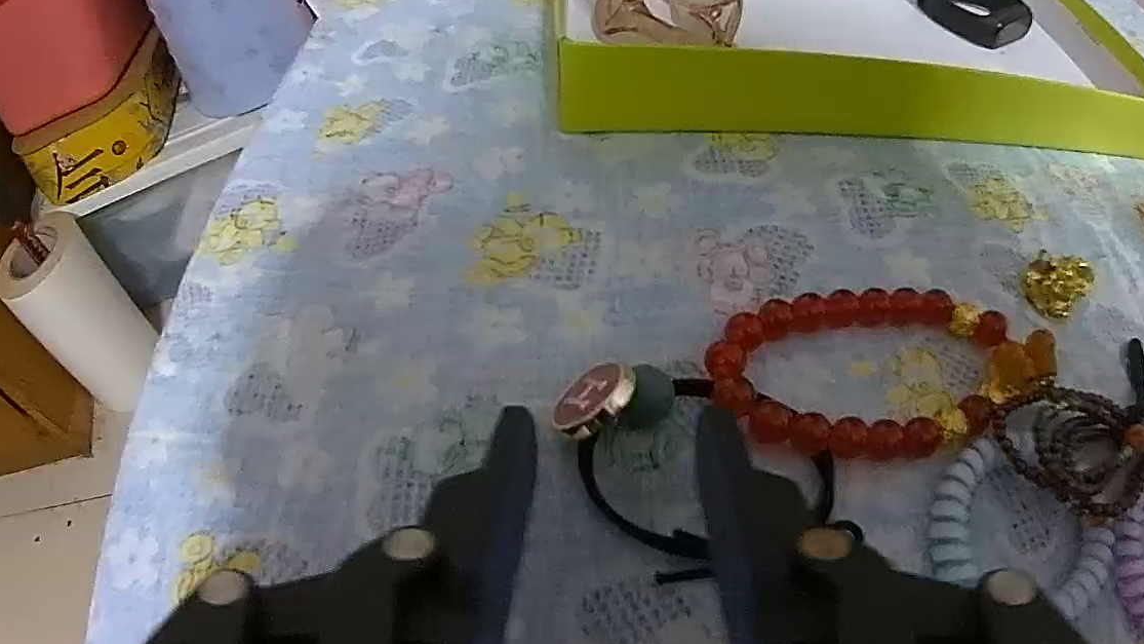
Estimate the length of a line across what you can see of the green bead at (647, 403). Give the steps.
Real span ~ 1.4 cm
Edges: (641, 428), (658, 368)
Apparent span = sqrt((658 - 641)**2 + (428 - 368)**2) = 62 px
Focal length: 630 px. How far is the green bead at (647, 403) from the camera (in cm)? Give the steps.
Depth = focal length * real span / apparent span = 630 * 1.4 / 62 = 14.2 cm
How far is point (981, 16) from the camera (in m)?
0.25
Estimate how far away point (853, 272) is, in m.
0.17
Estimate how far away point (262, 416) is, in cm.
13.2
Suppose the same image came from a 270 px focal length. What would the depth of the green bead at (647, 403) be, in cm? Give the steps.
Depth = focal length * real span / apparent span = 270 * 1.4 / 62 = 6.1 cm
